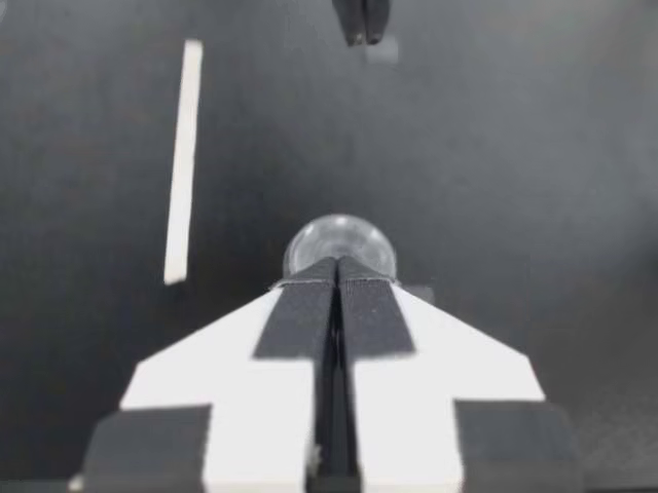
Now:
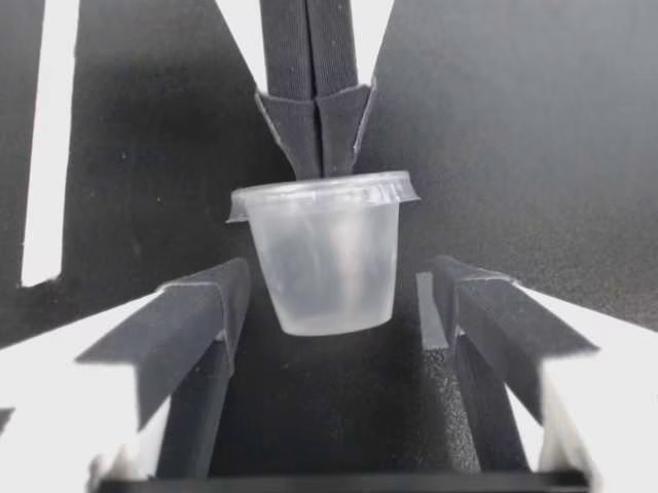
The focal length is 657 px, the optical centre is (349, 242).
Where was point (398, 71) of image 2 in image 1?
[383, 173]
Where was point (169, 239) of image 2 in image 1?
[249, 260]
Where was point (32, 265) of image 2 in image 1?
[171, 270]
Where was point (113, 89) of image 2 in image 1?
[217, 177]
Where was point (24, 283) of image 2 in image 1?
[165, 282]
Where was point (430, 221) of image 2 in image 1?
[401, 257]
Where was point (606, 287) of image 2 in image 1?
[507, 298]
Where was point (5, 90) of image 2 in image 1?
[156, 176]
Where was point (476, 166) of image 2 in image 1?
[429, 228]
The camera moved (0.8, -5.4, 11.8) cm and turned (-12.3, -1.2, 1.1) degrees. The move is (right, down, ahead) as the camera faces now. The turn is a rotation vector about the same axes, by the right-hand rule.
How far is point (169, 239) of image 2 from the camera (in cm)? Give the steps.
Same point in image 1: (249, 260)
Lens distortion: small
With the camera's turn undone = (249, 260) rotated by (12.3, 1.2, -1.1) degrees = (261, 119)
Parallax in y = 119 - 239 = -120 px
Pixels from centre = 119 - 242 = -123 px
Depth = (focal length × move down - pixels from centre × move ahead) / parallax = (657 × (-5.4) - (-123) × 11.8) / (-120) = (-3547.8 - (-1451.4)) / (-120) = -2096.4 / (-120) = 17.5 cm
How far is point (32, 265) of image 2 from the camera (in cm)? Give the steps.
Same point in image 1: (171, 270)
Lens distortion: small
With the camera's turn undone = (171, 270) rotated by (12.3, 1.2, -1.1) degrees = (183, 131)
Parallax in x = 183 - 32 = 151 px
Pixels from centre = 183 - 349 = -166 px
Depth = (focal length × move right - pixels from centre × move ahead) / parallax = (657 × 0.8 - (-166) × 11.8) / 151 = (525.6 - (-1958.8)) / 151 = 2484.4 / 151 = 16.5 cm
